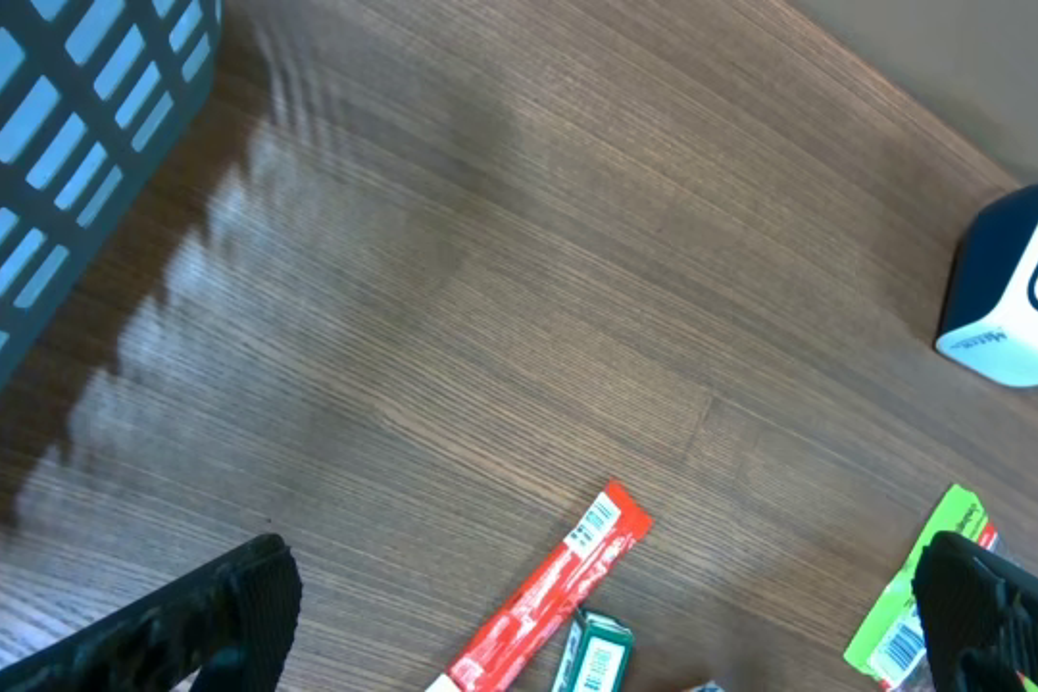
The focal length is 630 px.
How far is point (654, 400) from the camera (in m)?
0.36
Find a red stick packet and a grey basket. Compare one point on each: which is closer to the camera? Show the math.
Red stick packet: pixel (616, 521), depth ≈ 33.3 cm
Grey basket: pixel (102, 60), depth ≈ 19.9 cm
Compare the depths: 19.9 < 33.3
Closer: grey basket
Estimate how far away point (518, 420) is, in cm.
33.1
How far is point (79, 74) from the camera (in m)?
0.19
